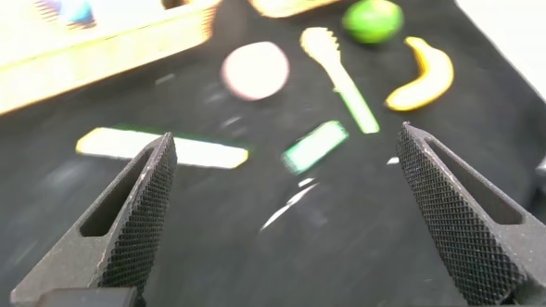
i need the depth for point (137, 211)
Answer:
83mm or so.
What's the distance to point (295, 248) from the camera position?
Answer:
Depth: 318mm.
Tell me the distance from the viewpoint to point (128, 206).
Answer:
81mm, roughly.
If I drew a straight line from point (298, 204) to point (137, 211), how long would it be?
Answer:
I'd say 269mm.
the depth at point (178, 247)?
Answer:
About 275mm.
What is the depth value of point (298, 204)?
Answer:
Its depth is about 341mm.
